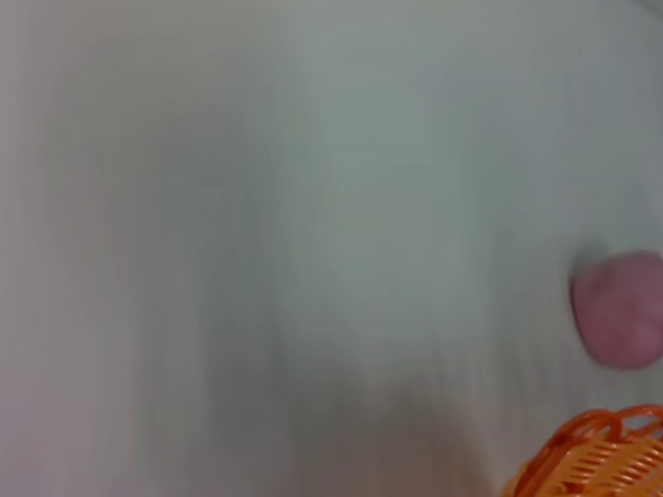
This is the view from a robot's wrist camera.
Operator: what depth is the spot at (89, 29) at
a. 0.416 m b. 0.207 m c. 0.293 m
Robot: b
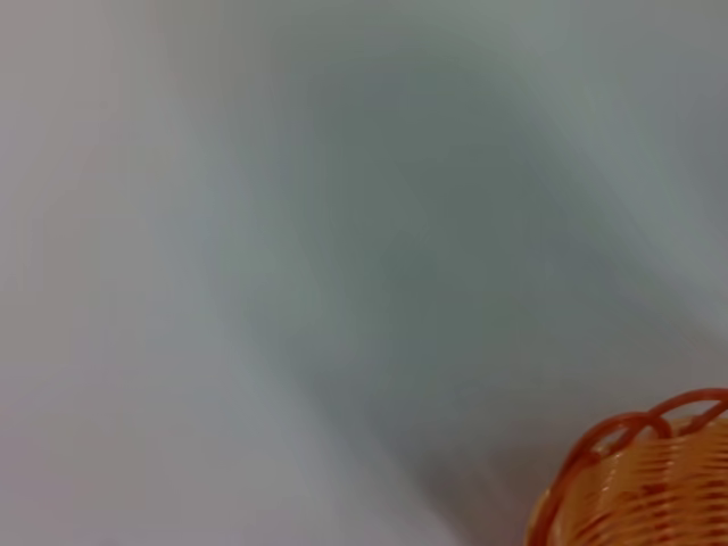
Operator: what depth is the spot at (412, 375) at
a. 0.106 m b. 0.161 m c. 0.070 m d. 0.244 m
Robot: d
